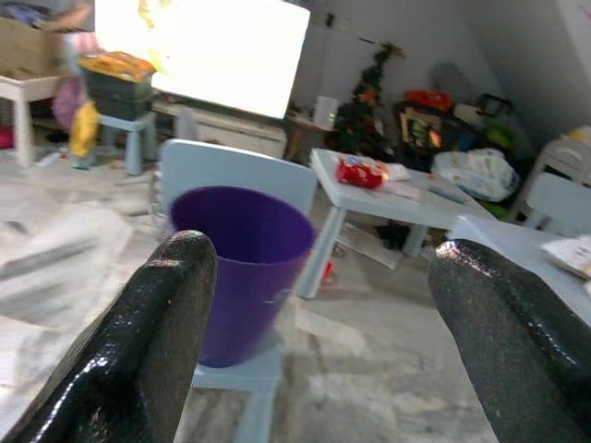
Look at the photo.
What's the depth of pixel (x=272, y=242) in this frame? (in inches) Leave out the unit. 33.5
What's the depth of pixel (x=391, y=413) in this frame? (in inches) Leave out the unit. 44.0
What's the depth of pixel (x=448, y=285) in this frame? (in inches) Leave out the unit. 3.6
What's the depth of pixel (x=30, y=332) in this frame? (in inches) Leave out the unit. 41.0
